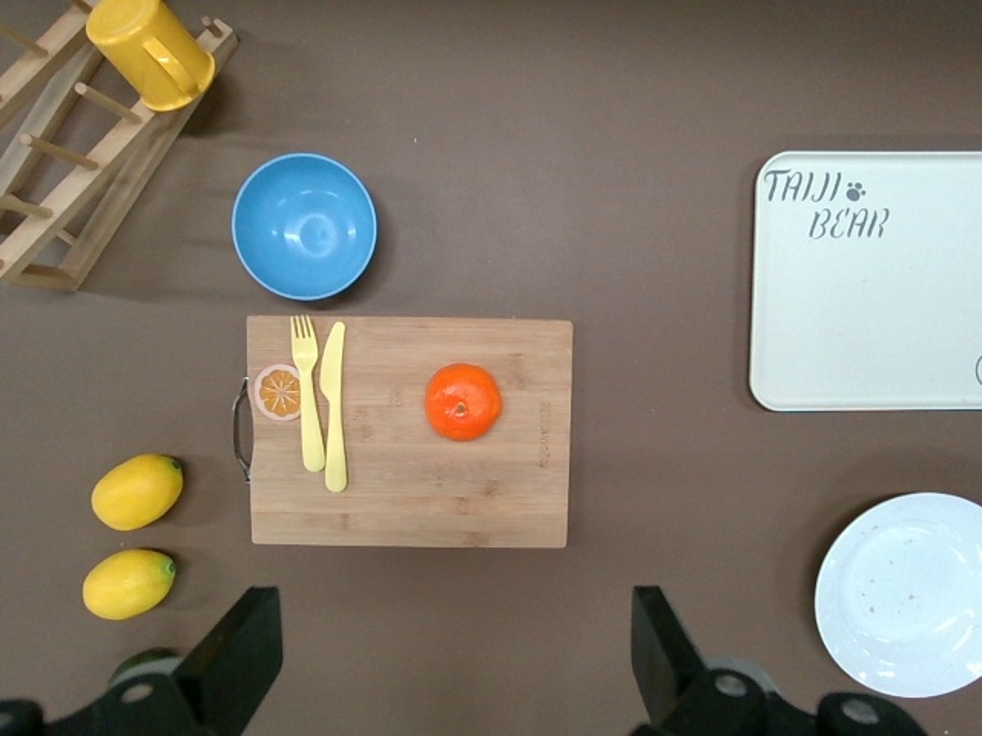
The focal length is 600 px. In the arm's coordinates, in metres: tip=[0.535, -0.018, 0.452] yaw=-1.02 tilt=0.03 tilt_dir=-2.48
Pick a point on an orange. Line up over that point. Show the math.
Orange: at (462, 391)
Going straight down, the gripper lands at: (483, 390)
Offset right in the image ≈ -0.019 m
Offset up in the image ≈ 0.000 m
Image right, in the arm's axes = (cos(yaw), sin(yaw)) = (cos(-1.02), sin(-1.02)) = (0.523, -0.852)
Image up, in the arm's axes = (-sin(yaw), cos(yaw)) = (0.852, 0.523)
Move = offset right × image right + offset up × image up = -0.019 × (0.523, -0.852) + 0.000 × (0.852, 0.523) = (-0.010, 0.016) m
Target = tip + move = (0.535, -0.018) + (-0.010, 0.016) = (0.525, -0.002) m
Length of the move = √((-0.010)² + 0.016²) = 0.019 m
Lined up before the move (within 0.02 m)? 0.019 < 0.02, so yes
